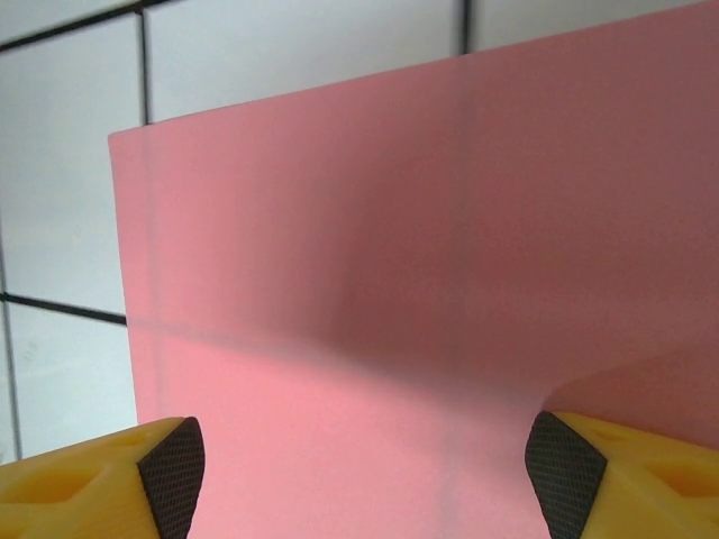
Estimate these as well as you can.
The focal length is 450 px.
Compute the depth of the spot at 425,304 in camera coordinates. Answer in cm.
10.1 cm

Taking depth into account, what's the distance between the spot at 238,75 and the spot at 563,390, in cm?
11.1 cm

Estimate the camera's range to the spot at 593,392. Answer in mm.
87 mm

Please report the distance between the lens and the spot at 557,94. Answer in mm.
84 mm

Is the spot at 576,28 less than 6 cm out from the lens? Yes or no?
No

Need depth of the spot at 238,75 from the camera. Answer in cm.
11.9 cm

